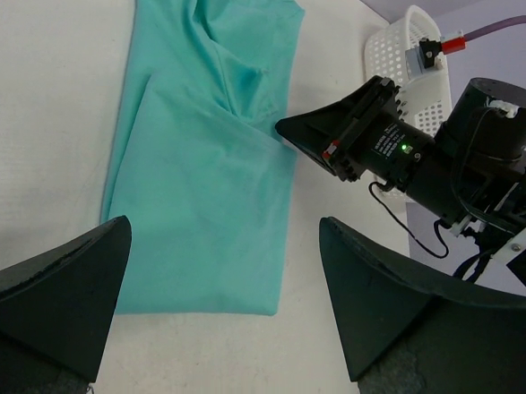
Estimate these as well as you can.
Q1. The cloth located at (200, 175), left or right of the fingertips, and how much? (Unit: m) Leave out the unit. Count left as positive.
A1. 0.030

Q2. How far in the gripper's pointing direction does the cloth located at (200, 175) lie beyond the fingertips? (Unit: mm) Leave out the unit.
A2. 122

